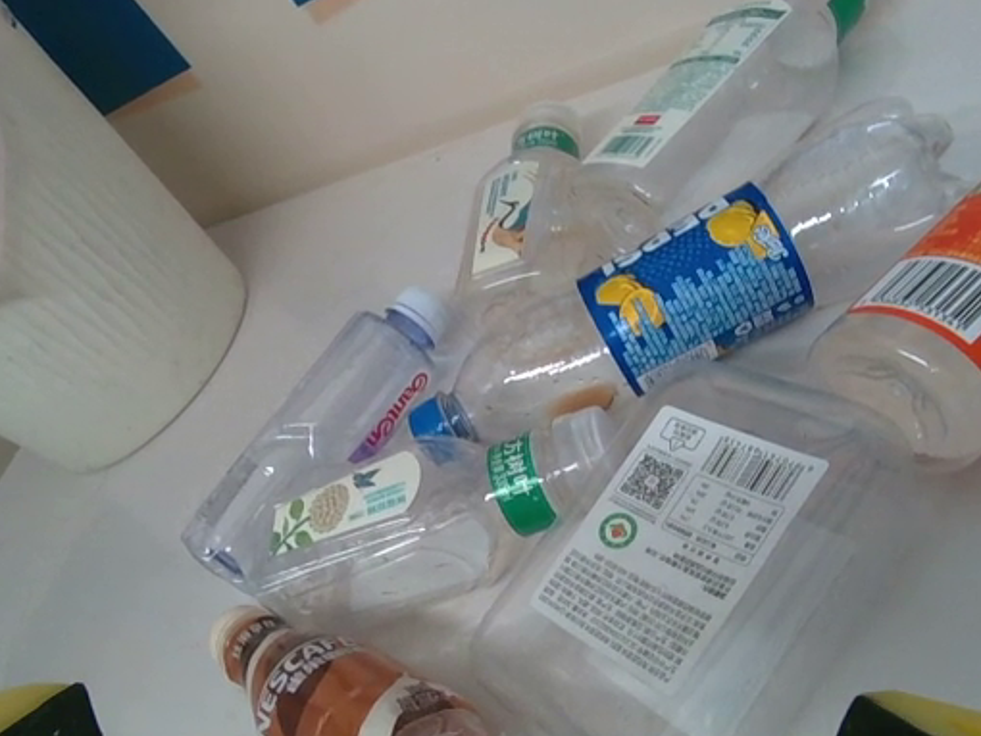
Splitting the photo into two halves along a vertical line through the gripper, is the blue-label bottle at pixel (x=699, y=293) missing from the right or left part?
left
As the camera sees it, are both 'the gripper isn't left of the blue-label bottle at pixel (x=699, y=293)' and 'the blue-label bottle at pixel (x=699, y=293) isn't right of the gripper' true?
no
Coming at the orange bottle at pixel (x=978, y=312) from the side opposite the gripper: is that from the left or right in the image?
right
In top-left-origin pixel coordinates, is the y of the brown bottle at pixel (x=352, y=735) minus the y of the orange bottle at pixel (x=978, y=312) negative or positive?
positive
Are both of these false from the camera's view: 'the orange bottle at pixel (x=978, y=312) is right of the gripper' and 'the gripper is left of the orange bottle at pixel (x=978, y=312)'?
no
